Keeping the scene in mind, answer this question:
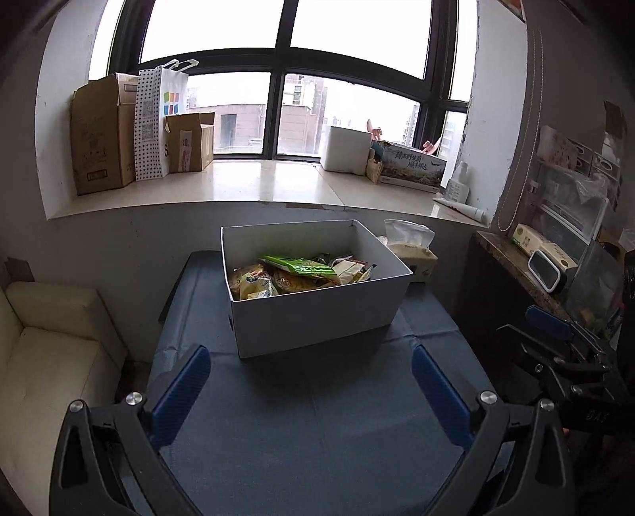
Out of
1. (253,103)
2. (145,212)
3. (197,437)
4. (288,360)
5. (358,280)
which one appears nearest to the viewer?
(197,437)

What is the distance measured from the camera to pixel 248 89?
2.557 ft

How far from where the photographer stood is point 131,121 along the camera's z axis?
1.620 ft

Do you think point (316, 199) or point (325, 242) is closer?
point (325, 242)

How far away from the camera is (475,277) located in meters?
0.804

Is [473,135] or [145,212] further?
[473,135]

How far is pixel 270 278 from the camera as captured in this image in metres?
0.434

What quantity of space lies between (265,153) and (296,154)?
142 millimetres

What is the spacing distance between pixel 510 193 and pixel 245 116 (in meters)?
1.071

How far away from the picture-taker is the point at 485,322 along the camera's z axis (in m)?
1.041

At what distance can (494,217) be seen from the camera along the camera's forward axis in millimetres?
653

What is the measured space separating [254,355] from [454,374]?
1.046 feet

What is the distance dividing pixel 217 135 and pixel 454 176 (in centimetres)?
99.8

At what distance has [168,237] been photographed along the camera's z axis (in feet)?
1.725

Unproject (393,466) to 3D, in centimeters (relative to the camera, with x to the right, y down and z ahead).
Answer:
(10.3, 24.7, 23.1)

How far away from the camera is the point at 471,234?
67.8 centimetres

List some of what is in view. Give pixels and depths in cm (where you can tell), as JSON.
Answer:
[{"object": "green packet", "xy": [303, 265], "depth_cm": 41.7}, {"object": "brown shelf", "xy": [524, 269]}, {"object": "tissue pack", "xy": [410, 250], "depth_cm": 53.4}, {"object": "windowsill", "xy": [258, 182], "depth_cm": 64.7}, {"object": "white cardboard box", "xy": [314, 321], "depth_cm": 35.0}, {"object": "dark blue tabletop", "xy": [318, 417], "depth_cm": 28.7}]

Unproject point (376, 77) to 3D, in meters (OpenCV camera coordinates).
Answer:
(0.274, -0.860, 0.776)
